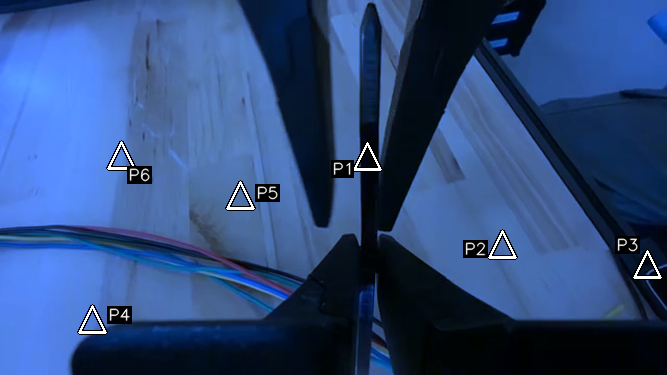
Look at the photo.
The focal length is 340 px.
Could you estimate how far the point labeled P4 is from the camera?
~19.2 centimeters.
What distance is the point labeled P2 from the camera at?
~20.8 centimeters.
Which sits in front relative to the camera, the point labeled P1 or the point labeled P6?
The point labeled P1.
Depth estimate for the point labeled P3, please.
~18.9 centimeters.
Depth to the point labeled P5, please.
~23.2 centimeters.
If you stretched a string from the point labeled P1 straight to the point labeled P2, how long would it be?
~15.6 centimeters.
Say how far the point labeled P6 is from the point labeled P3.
~35.1 centimeters.
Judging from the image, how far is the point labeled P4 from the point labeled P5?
~11.0 centimeters.
